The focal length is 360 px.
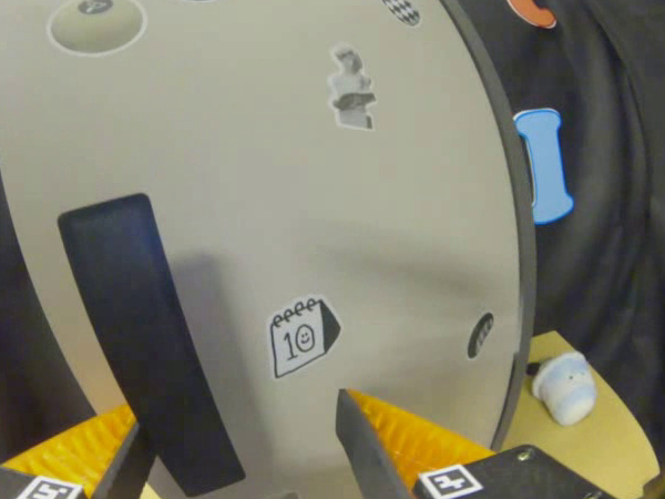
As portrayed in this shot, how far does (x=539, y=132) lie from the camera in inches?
29.05

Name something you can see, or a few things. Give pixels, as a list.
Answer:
- pale grey flat-fronted cabinet door (237,179)
- long black handle (149,345)
- light wooden tabletop (609,450)

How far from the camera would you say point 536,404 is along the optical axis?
603 millimetres

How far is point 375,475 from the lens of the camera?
0.10 meters

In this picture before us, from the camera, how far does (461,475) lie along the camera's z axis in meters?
0.08

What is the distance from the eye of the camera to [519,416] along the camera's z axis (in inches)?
23.11

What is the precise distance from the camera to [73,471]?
0.07 meters
